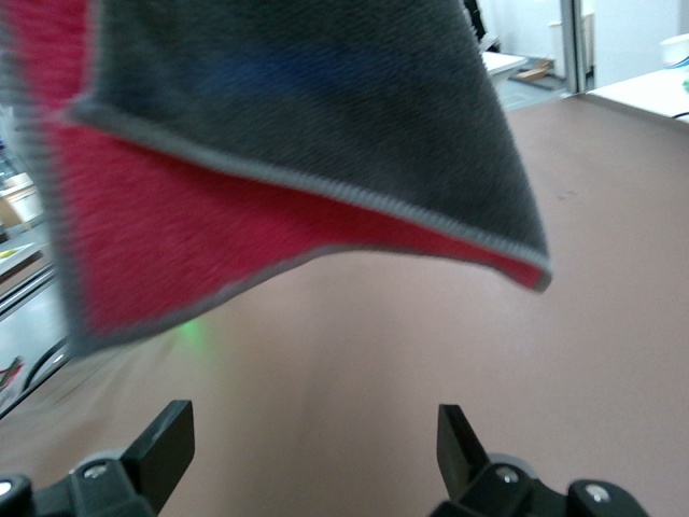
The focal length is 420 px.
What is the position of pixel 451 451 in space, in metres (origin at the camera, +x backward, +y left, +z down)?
(-0.128, -0.032, 0.059)

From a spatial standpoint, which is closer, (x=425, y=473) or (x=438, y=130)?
(x=438, y=130)

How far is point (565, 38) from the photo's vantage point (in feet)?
3.656

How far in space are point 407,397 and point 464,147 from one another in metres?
0.294

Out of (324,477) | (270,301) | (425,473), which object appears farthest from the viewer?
(270,301)

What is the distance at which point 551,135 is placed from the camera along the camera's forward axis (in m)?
0.938

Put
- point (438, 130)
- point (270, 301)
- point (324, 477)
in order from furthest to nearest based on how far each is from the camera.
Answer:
1. point (270, 301)
2. point (324, 477)
3. point (438, 130)

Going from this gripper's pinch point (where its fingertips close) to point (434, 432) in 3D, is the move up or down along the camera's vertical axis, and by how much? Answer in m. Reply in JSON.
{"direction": "down", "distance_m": 0.090}

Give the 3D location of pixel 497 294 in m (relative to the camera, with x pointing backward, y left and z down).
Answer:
(-0.501, -0.182, 0.041)

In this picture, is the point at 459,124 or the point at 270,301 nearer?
the point at 459,124

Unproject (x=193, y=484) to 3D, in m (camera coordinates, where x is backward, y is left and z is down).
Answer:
(-0.392, 0.146, 0.213)

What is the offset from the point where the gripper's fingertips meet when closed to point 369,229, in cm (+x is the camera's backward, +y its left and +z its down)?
(-0.9, -2.0, -7.2)

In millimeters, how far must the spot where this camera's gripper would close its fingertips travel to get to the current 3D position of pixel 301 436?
266

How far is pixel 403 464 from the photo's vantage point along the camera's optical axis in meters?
0.344

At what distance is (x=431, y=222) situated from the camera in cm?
17.3

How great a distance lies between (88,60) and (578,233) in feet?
1.918

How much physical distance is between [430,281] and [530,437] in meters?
0.267

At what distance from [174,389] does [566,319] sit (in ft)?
1.557

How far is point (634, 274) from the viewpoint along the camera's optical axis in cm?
45.7

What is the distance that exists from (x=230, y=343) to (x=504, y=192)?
1.632 feet

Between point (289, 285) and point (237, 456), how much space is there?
0.322 meters

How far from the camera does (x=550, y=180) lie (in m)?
0.735

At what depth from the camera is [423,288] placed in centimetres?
56.2

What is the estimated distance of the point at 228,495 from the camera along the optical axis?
36.8cm

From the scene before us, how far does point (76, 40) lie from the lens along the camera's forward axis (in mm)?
131

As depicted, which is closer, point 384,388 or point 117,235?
point 117,235

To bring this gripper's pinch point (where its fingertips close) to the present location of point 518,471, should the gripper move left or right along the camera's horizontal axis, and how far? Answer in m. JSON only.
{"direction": "right", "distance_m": 0.054}
